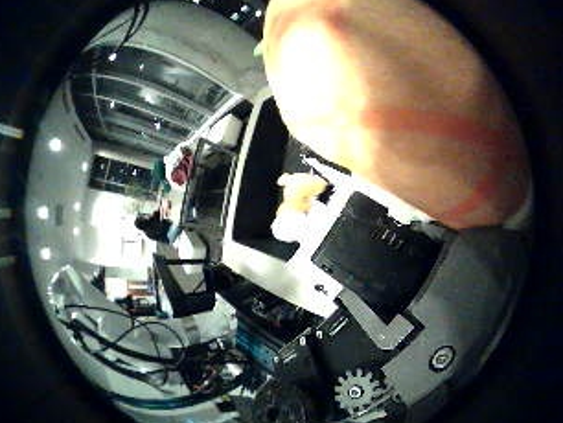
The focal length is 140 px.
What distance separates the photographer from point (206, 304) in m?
0.554

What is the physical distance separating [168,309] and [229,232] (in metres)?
0.510

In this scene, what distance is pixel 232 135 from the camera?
176.5cm

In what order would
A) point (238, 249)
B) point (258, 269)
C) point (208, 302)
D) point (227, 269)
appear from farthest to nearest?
point (227, 269) > point (208, 302) > point (238, 249) > point (258, 269)

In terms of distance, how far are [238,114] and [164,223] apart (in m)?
2.485

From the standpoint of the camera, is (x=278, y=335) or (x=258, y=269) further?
(x=258, y=269)

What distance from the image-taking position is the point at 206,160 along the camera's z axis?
104.89 inches

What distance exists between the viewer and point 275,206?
1.342ft

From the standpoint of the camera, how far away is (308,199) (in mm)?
284

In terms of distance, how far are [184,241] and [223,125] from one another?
1900 millimetres

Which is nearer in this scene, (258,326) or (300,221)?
(300,221)

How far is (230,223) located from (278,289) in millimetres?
331

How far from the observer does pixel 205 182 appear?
2457mm

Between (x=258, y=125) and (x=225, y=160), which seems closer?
(x=258, y=125)

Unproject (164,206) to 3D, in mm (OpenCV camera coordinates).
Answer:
(-1708, -64, 1645)

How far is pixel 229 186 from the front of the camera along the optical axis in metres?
1.566

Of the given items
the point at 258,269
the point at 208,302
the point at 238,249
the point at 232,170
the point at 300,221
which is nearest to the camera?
the point at 300,221

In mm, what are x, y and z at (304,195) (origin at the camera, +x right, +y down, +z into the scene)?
(47, -32, 281)

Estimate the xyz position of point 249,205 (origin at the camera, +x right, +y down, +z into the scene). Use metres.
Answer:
(-0.080, -0.016, 0.340)

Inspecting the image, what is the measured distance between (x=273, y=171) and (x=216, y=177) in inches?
84.44

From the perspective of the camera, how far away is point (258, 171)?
355 millimetres

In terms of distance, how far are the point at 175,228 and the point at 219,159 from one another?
1.525 m

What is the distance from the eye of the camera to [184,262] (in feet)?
3.646
